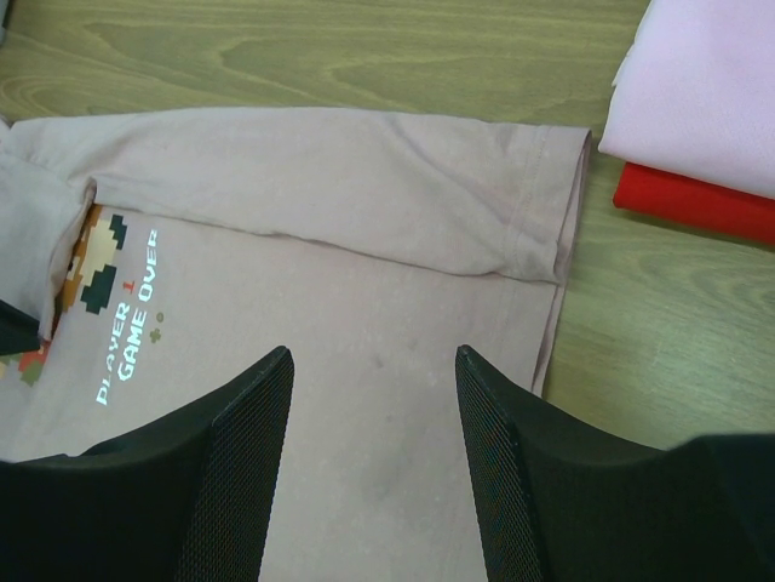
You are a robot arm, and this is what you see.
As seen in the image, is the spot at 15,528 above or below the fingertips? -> below
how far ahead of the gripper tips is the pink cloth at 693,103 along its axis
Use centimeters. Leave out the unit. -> 9.1
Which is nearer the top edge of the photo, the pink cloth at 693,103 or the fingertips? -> the pink cloth at 693,103
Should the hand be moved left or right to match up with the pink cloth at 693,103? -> right
